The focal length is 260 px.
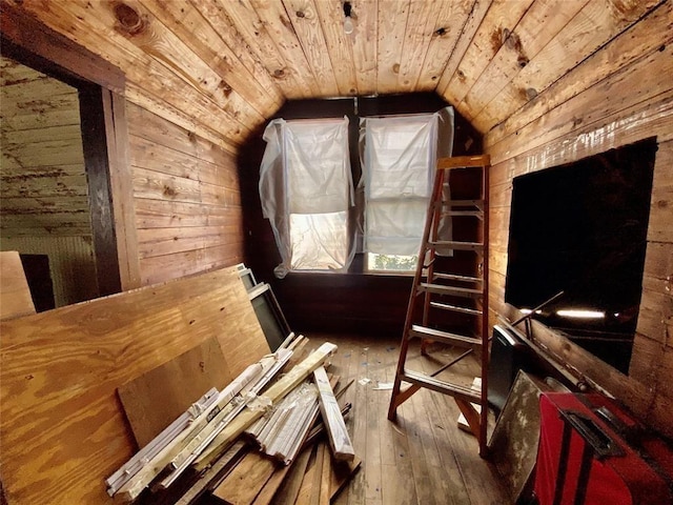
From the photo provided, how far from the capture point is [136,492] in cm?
101

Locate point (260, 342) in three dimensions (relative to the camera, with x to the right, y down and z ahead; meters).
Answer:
(-0.60, 0.71, 2.08)

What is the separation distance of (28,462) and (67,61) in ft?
5.36

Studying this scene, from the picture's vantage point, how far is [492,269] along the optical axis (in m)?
2.28

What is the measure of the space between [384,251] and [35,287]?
10.9ft

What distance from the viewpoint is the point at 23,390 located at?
95cm

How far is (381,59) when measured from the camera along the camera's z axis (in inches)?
80.3

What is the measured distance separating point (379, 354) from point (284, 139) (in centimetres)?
238

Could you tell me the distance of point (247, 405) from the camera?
4.90 ft

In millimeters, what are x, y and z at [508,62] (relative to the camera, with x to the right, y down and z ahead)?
(1060, -1170, 1624)

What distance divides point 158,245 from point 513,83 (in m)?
2.62

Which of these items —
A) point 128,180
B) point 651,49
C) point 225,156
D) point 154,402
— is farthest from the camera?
point 225,156

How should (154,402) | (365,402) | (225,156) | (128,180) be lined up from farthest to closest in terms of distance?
(225,156)
(365,402)
(128,180)
(154,402)

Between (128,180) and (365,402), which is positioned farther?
(365,402)

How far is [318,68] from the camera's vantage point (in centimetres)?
217

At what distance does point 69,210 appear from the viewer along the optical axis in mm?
2174

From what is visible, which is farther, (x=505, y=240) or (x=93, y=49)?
(x=505, y=240)

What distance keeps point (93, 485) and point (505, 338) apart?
2065mm

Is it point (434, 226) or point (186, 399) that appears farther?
point (434, 226)

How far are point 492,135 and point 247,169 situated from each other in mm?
2510

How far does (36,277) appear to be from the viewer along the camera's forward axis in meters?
2.41

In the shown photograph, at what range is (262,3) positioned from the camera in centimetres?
144

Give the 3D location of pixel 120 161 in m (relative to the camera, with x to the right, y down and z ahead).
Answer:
(-1.24, -0.52, 1.51)
